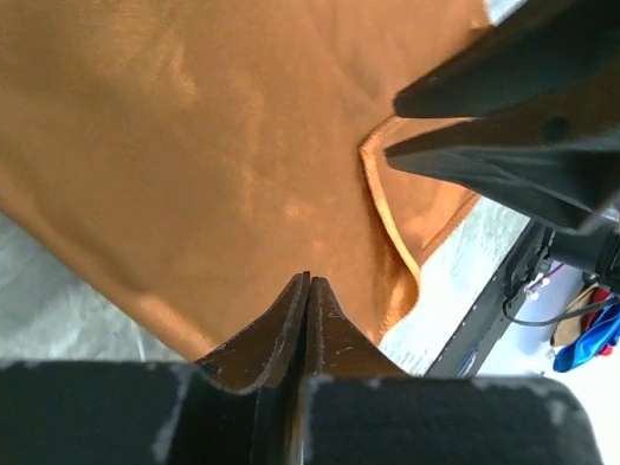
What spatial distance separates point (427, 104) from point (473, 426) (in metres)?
0.175

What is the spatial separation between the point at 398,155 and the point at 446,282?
8.34 inches

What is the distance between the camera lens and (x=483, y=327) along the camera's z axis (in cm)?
46.7

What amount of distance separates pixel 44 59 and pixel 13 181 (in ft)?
0.106

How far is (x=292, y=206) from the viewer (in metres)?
0.204

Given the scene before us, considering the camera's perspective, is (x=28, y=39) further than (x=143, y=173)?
No

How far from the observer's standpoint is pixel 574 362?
0.778 meters

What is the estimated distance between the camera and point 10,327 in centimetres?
13.8

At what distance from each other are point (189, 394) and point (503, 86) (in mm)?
167

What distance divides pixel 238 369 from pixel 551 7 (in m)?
0.135

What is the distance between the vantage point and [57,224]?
13.4 centimetres

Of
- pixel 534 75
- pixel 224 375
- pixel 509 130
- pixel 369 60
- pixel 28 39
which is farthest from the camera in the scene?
pixel 369 60

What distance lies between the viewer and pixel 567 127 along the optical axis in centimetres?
11.9

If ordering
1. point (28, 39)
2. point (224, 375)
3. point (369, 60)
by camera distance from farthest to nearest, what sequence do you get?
1. point (369, 60)
2. point (28, 39)
3. point (224, 375)

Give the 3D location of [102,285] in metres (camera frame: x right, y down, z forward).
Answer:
(-0.067, 0.017, 0.152)

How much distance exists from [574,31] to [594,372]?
1.024 metres

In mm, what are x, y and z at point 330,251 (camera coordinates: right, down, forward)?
(11, 10, 234)

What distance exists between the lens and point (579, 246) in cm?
47.7

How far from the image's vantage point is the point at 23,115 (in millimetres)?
119

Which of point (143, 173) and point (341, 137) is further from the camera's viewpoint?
point (341, 137)

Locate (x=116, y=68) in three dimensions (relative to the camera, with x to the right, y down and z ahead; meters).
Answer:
(-0.054, -0.046, 0.130)

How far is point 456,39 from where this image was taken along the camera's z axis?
0.252 m

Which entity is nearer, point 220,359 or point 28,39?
point 220,359
